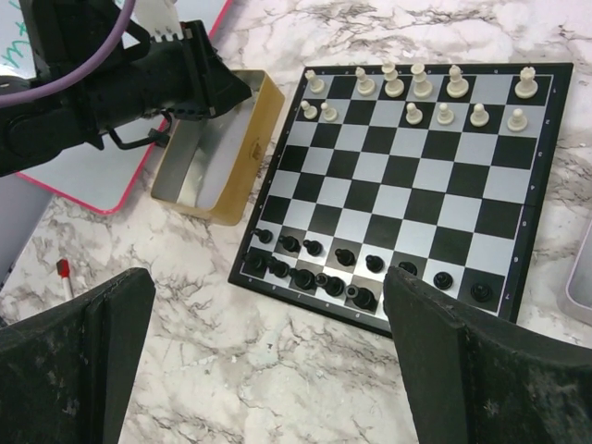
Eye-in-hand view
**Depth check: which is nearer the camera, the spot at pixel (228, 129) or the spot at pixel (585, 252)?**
the spot at pixel (585, 252)

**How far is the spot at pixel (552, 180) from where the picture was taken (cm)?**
around 35.9 cm

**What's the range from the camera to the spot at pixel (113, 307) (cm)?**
around 11.2 cm

